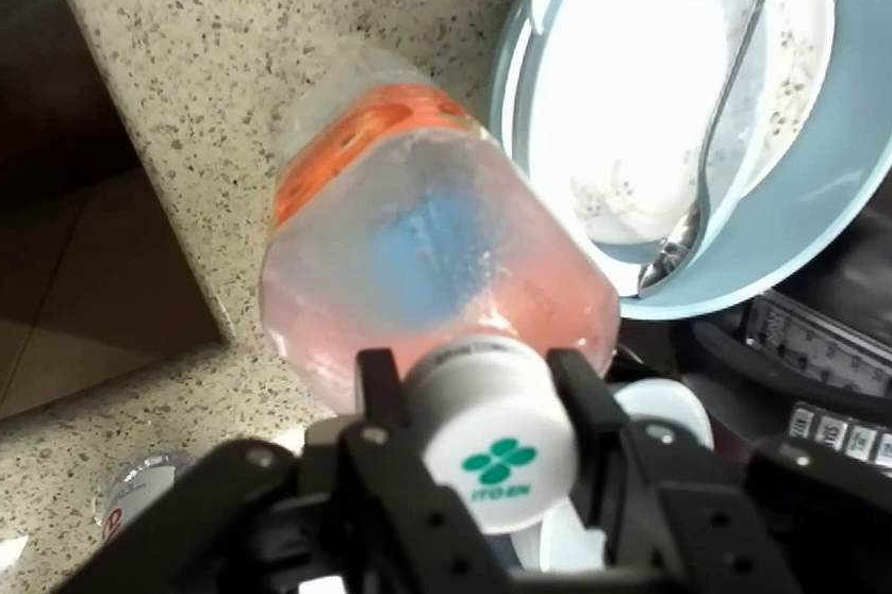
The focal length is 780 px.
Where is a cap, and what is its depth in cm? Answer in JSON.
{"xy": [489, 415], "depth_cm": 13.5}
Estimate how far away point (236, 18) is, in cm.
39.7
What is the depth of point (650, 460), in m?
0.123
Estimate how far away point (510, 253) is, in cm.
17.8
